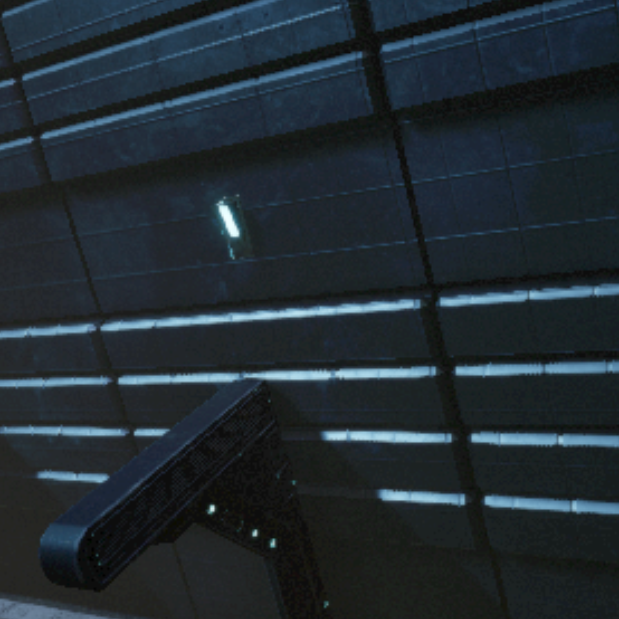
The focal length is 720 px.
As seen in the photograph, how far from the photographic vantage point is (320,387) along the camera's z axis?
10362 mm

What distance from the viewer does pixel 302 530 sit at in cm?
1137

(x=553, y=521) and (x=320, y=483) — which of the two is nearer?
(x=553, y=521)

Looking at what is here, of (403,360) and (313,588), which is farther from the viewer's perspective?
(313,588)

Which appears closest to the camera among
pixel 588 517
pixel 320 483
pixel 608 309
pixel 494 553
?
pixel 608 309

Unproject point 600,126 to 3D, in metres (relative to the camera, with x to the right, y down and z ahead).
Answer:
(3.17, -2.00, 7.29)

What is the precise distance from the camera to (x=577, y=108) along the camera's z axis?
7.34 meters

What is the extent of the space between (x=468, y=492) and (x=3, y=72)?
936 cm

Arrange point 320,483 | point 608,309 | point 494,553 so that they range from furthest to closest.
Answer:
1. point 320,483
2. point 494,553
3. point 608,309

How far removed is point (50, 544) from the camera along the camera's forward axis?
828 centimetres

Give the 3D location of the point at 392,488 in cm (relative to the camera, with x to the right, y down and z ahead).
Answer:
(124, 247, 1059)

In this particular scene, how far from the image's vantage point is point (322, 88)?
337 inches

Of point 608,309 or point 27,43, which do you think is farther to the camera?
point 27,43

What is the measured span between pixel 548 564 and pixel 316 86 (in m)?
6.99

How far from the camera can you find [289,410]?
10820 mm

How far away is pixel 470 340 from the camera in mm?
8872

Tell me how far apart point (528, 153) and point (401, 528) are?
18.7 ft

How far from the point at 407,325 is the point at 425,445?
1739 mm

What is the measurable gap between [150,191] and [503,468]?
6.37 m

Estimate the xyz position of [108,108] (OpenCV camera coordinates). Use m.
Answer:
(-2.88, -2.98, 10.46)

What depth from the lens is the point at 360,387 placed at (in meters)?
10.0

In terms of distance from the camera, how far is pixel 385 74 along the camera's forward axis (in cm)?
811

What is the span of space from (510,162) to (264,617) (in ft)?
29.9
